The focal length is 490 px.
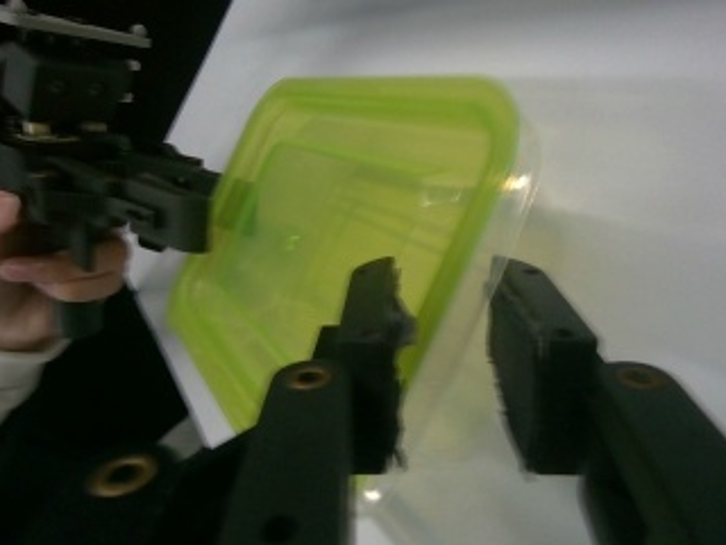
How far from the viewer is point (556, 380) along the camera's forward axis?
69 millimetres

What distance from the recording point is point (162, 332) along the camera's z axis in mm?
353

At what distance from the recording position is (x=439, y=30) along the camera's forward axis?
0.719ft

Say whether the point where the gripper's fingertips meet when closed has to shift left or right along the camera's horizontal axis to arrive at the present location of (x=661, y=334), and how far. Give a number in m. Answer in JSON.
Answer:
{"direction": "right", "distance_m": 0.054}

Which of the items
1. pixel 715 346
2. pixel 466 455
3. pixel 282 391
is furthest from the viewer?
pixel 466 455

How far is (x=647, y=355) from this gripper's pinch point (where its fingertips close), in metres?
0.053

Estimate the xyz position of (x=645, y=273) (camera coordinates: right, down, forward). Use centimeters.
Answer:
(7.2, 0.0, 12.0)

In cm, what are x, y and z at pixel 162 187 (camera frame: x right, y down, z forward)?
(-8.0, -3.4, 20.6)

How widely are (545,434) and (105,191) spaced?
0.202m

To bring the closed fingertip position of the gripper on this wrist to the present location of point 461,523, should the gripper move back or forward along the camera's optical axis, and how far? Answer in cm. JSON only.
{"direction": "forward", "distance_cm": 2.7}

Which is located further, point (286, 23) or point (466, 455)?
point (286, 23)

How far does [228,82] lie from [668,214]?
38.6 centimetres

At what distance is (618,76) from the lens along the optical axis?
0.466ft

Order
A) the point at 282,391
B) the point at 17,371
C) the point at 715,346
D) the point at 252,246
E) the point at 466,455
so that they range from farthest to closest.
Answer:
the point at 17,371 → the point at 252,246 → the point at 466,455 → the point at 715,346 → the point at 282,391

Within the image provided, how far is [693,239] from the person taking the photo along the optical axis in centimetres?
11.3

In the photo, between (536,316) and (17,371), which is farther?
(17,371)

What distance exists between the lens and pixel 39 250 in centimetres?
26.9

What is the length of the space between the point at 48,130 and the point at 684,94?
26.8 centimetres

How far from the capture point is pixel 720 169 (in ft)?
0.369

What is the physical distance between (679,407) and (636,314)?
0.221 ft

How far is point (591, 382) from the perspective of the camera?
0.225ft

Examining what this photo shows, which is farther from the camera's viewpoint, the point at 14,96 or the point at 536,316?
the point at 14,96

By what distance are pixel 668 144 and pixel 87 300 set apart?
0.282 metres

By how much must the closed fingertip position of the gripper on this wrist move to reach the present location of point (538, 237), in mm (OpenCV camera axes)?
(36, -17, 36)

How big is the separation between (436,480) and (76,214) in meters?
0.183

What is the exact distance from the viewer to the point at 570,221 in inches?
5.52

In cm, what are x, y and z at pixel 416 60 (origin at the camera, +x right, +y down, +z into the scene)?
(2.5, -9.8, 22.5)
